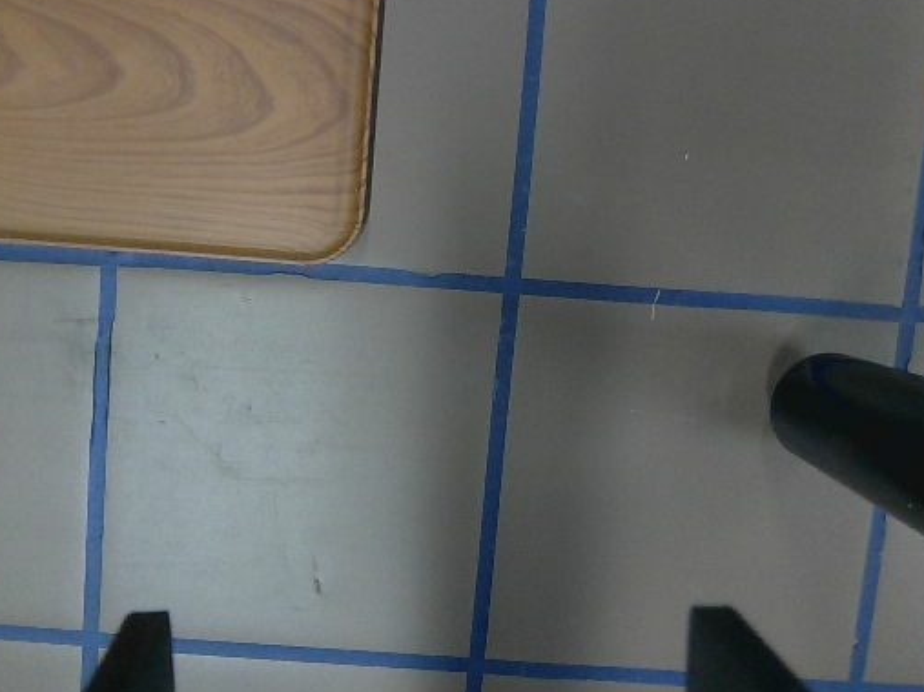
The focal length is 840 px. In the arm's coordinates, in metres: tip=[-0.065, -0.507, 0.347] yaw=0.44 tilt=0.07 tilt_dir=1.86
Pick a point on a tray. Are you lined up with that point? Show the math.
Tray: pixel (84, 66)
Spot straight below the gripper: (378, 393)
Offset right in the picture ≈ -0.167 m
Offset up in the picture ≈ 0.196 m
Picture right, in the arm's axes = (cos(yaw), sin(yaw)) = (cos(0.44), sin(0.44)) = (0.905, 0.426)
Picture up, in the arm's axes = (-sin(yaw), cos(yaw)) = (-0.426, 0.905)
Move = offset right * picture right + offset up * picture up = -0.167 * (0.905, 0.426) + 0.196 * (-0.426, 0.905) = (-0.235, 0.106) m
New position = tip + move = (-0.065, -0.507) + (-0.235, 0.106) = (-0.300, -0.401) m
Distance to move = sqrt((-0.235)^2 + 0.106^2) = 0.258 m
Lined up (within 0.02 m)? 0.258 >= 0.02, so no
